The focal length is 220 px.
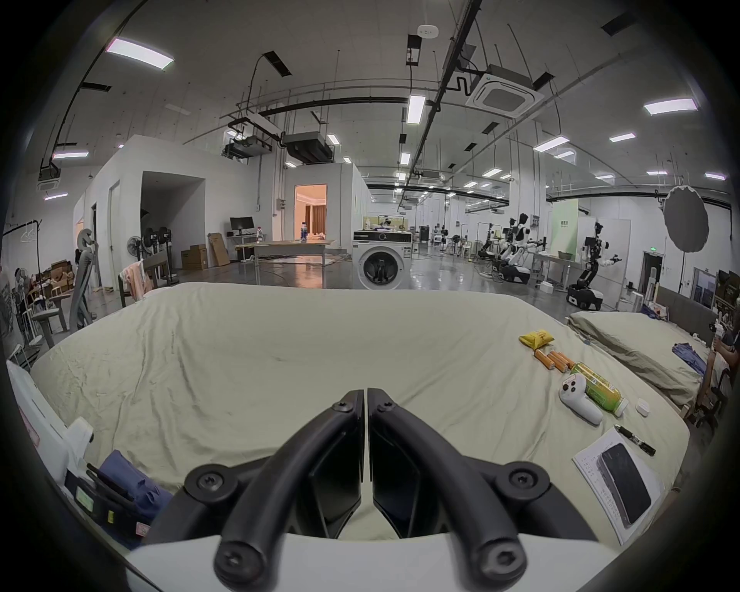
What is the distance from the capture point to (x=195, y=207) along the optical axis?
4.179m

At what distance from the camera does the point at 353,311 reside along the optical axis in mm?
772

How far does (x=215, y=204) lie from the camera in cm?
455.4

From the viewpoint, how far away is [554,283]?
4245 mm

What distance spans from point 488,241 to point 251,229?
8037 mm

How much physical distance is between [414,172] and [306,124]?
179.27 inches

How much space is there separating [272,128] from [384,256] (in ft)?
15.335

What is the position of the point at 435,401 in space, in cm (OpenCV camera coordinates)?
(11.9, 19.2, 36.2)

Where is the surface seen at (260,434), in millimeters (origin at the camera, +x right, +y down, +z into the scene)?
(-169, 213, 268)

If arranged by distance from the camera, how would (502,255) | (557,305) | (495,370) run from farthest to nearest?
(502,255)
(557,305)
(495,370)

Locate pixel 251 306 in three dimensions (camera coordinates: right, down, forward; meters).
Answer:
(-0.461, 0.039, 0.768)

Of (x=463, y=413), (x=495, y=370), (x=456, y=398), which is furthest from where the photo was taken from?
(x=495, y=370)

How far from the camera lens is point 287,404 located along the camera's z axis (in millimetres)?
339

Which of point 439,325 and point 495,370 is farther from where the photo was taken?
point 439,325

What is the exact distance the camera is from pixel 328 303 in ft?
2.785

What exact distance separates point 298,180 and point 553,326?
25.215ft

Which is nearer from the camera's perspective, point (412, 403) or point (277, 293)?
point (412, 403)

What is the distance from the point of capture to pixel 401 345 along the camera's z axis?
552 millimetres

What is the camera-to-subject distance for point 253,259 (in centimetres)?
575.4

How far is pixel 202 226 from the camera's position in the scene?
4342 mm

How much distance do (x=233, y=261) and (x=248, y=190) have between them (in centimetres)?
239.8

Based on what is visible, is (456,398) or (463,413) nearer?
(463,413)

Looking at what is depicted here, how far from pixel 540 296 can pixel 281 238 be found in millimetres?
7382
